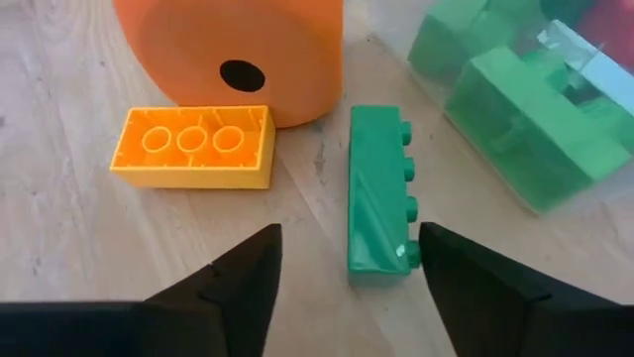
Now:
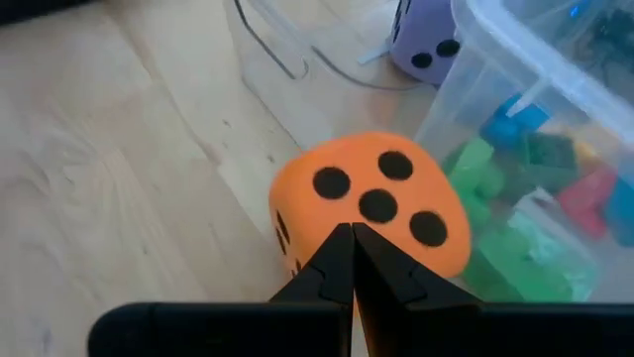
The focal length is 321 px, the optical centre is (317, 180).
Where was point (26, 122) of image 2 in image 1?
out of view
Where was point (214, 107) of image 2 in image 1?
out of view
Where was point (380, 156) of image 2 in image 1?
out of view
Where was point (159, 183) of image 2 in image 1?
hidden
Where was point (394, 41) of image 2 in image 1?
out of view
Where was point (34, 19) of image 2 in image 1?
out of view
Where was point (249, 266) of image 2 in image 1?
hidden
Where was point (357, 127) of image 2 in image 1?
out of view
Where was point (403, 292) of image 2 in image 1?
on the gripper
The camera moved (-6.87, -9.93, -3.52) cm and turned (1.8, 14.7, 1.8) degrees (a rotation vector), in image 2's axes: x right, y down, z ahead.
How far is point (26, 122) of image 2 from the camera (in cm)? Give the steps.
Same point in image 1: out of view, so can't triangulate
Depth ≈ 21.6 cm
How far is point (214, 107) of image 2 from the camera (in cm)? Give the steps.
Same point in image 1: out of view, so can't triangulate
Depth ≈ 24.4 cm
